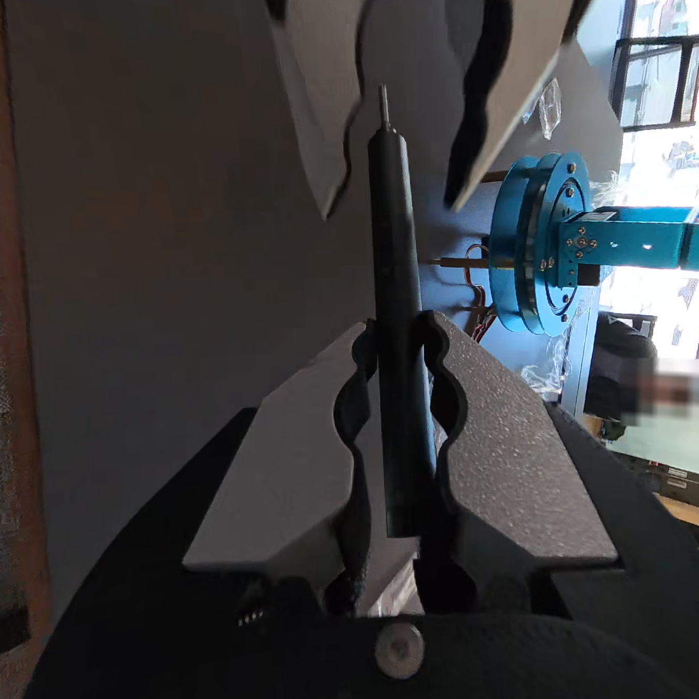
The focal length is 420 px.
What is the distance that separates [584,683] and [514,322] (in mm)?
255

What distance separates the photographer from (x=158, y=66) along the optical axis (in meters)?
0.152

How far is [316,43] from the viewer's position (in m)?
0.113

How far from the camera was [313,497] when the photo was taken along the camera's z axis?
0.244ft

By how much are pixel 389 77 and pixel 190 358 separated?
18.2 cm

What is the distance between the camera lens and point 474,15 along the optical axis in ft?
0.461

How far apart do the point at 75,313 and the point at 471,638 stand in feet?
0.479

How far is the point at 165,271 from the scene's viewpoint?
163 millimetres

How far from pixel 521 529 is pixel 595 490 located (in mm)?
17

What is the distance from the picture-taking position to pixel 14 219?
13.4 centimetres

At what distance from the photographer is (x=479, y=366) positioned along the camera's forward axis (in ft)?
0.340

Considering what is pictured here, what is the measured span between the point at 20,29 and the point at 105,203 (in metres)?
0.045

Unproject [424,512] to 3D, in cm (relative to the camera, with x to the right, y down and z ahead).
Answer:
(2.4, 4.9, 12.3)

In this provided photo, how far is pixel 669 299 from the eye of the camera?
2.896m

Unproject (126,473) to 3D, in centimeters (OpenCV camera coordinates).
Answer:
(-7.8, 4.5, 16.3)

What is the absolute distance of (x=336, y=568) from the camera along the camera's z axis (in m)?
0.074

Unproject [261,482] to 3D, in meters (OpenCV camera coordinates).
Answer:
(-0.015, 0.025, 0.079)

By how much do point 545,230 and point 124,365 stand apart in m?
0.221
